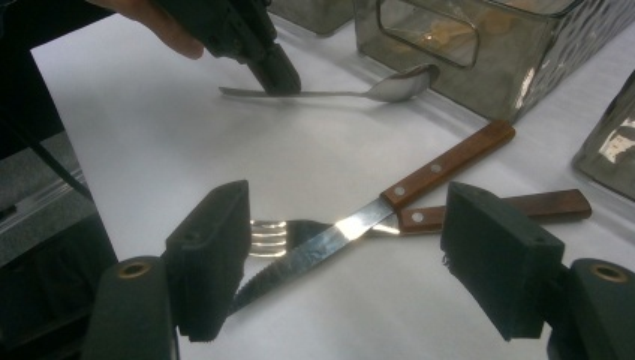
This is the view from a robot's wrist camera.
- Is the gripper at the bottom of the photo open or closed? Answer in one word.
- Open
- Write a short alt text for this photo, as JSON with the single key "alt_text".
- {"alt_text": "A robot gripper over a white surface with a wooden-handled knife lying across a fork, a metal spoon and clear plastic bins behind."}
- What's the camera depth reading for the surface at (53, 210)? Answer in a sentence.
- Looking through the camera, the surface at (53, 210) is about 107.8 cm away.
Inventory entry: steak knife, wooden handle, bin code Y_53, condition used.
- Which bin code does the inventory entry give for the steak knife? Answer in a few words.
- Bin code Y_53
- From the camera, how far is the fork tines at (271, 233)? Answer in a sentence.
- Looking through the camera, the fork tines at (271, 233) is about 19.6 cm away.
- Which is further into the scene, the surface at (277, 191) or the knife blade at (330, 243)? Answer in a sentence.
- Between the surface at (277, 191) and the knife blade at (330, 243), the greater distance from the camera belongs to the surface at (277, 191).
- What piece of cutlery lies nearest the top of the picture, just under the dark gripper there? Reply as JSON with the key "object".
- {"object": "spoon"}
